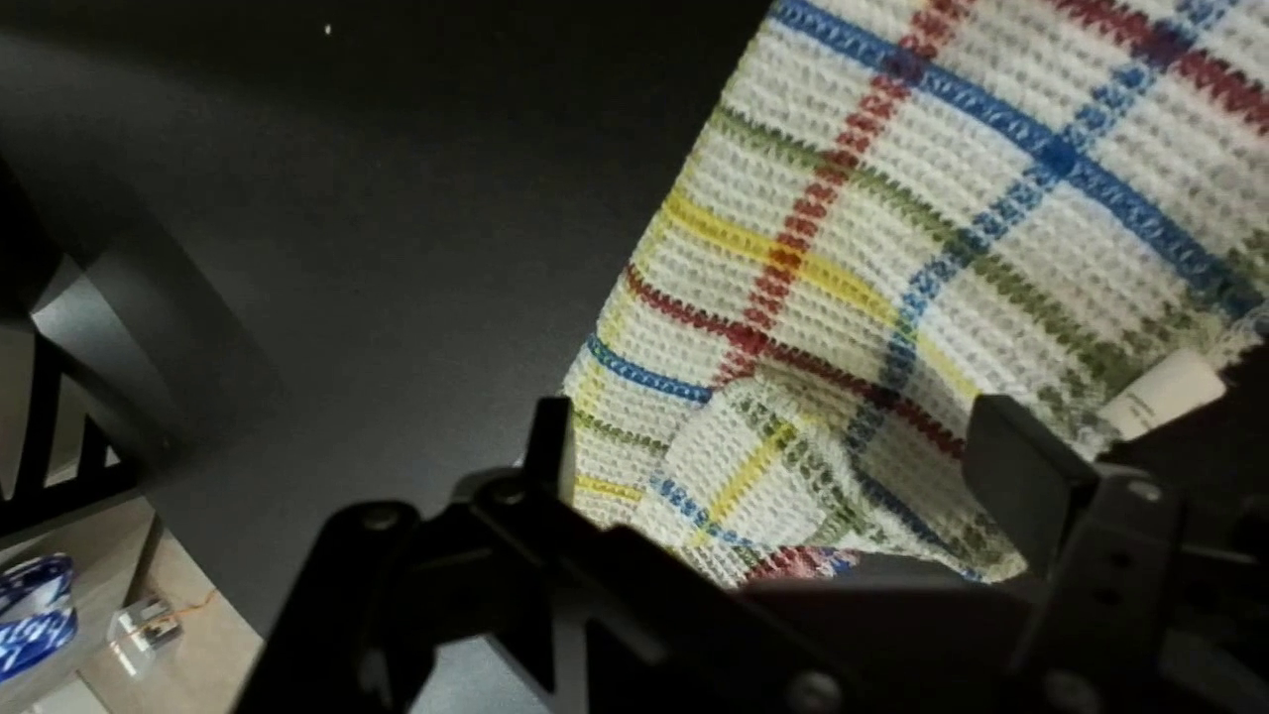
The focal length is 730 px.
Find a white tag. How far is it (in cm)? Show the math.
Location: (1165, 396)
Edges: (1109, 424), (1211, 366)
Size in the image = √((1211 - 1109)² + (424 - 366)²) = 117 px
Physical size ≈ 2.4 cm
Distance = focal length · physical size / size in the image = 730 · 2.4 / 117 = 15.0 cm
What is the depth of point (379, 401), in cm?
36.5
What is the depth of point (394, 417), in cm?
36.2
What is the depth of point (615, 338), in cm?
23.6
